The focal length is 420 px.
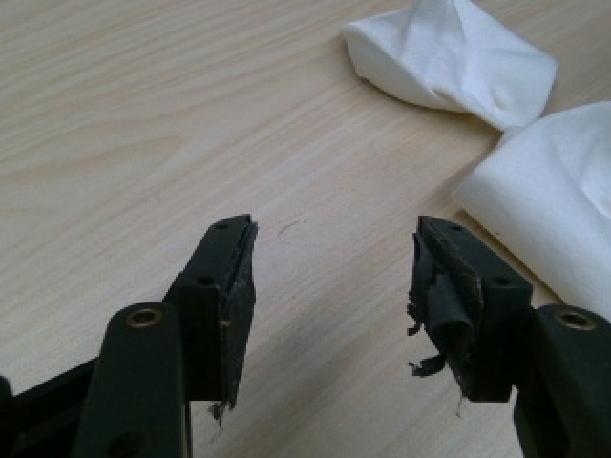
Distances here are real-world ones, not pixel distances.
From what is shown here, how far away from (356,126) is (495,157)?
6.2 cm

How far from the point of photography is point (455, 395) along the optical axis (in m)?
0.125

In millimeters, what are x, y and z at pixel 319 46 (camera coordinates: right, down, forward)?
(7, -94, 214)

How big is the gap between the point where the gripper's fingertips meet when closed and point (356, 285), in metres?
0.032

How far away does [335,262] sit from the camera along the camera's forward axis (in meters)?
0.146

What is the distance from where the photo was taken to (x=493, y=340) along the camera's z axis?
7.1cm

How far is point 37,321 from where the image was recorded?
0.408 feet

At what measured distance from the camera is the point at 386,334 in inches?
5.26

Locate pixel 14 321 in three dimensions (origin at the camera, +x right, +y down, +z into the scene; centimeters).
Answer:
(-8.8, 2.8, 12.3)

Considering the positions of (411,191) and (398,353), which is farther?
(411,191)

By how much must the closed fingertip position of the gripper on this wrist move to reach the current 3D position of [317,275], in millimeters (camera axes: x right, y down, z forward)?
(-4, 9, 29)

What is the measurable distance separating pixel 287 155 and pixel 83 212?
0.080 m

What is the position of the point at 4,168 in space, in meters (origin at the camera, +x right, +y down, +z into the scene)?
(-0.113, -0.023, 0.153)

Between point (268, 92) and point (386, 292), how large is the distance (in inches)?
4.22

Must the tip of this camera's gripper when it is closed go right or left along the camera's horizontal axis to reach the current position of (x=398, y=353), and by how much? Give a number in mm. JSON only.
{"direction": "right", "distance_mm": 21}

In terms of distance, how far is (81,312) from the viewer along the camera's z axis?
12.7 cm

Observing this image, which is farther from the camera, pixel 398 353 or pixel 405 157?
pixel 405 157

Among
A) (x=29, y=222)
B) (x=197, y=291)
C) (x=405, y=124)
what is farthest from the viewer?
(x=405, y=124)

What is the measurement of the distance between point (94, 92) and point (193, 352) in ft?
0.491

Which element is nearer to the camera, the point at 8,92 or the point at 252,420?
the point at 252,420

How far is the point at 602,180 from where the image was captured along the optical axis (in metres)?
0.164

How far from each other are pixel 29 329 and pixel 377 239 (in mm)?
117

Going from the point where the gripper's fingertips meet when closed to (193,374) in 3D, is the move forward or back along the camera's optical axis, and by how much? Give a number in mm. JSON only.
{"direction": "back", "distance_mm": 37}

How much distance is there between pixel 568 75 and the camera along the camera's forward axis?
223mm

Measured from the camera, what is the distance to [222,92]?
187 mm

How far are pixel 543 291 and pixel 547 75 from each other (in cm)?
10.4

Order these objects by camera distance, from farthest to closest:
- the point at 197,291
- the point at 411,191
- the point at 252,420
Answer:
the point at 411,191 → the point at 252,420 → the point at 197,291
